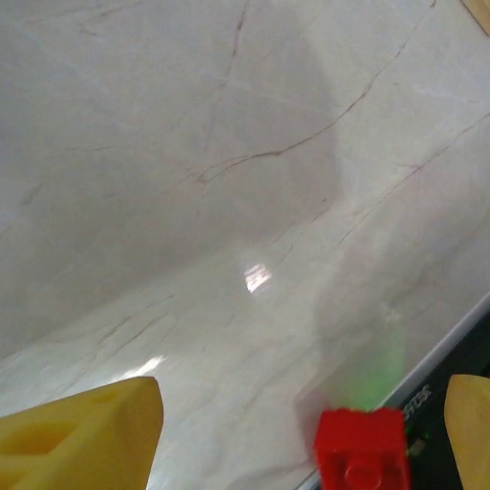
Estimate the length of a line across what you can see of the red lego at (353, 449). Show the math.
True size ~ 3.3 cm
Edge pixels: (313, 449), (404, 449)
Size in pixels = 404 - 313 = 91 px
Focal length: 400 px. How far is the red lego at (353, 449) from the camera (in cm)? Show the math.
Depth = focal length * true size / size in pixels = 400 * 3.3 / 91 = 14.5 cm
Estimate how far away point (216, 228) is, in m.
0.13
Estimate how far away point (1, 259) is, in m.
0.10
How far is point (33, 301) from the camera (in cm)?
10.9
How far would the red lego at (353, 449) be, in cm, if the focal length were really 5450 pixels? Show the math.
Depth = focal length * true size / size in pixels = 5450 * 3.3 / 91 = 197.6 cm
